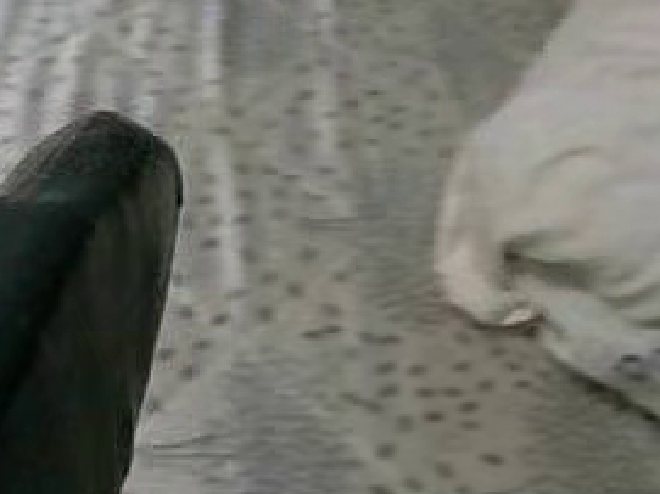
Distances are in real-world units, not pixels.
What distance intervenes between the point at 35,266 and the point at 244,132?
1.591 ft

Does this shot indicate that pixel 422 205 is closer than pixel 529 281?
No

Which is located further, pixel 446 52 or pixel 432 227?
pixel 446 52

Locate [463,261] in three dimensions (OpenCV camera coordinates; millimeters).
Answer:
(69, 7, 506)

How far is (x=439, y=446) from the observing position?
0.467 metres

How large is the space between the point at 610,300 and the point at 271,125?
8.34 inches

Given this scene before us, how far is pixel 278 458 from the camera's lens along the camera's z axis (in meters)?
0.446

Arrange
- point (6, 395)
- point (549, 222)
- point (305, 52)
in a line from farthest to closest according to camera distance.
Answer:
1. point (305, 52)
2. point (549, 222)
3. point (6, 395)

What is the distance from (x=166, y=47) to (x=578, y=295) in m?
0.276

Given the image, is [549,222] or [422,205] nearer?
[549,222]

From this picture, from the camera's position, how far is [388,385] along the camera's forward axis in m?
0.480

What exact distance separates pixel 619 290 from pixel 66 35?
0.335 meters

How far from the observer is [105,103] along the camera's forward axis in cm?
53.9

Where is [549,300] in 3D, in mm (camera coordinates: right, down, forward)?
(109, 26, 488)

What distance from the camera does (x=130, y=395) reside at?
0.090m

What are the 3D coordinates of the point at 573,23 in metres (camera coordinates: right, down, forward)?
(0.140, -0.127, 0.546)

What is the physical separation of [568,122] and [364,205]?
12.2 centimetres

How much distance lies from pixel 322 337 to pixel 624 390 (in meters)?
0.149

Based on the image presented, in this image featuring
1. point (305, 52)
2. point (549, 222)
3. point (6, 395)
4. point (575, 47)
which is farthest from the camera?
point (305, 52)

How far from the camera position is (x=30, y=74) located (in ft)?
1.772

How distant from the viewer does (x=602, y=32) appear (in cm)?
51.9

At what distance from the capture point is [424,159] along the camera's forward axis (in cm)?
57.3

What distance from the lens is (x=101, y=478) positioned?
0.081m
